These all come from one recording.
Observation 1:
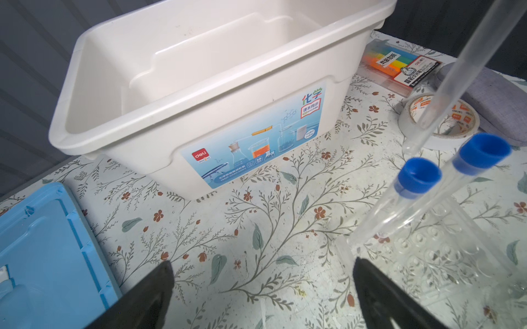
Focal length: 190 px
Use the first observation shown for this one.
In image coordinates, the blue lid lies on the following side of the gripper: right.
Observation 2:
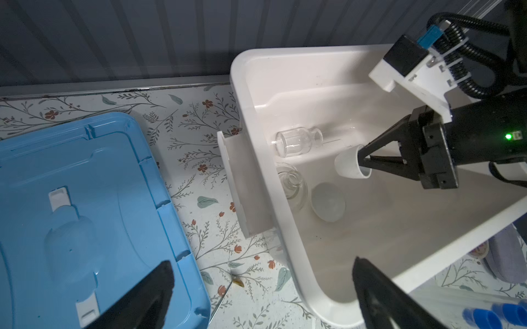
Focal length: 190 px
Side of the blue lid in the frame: left.
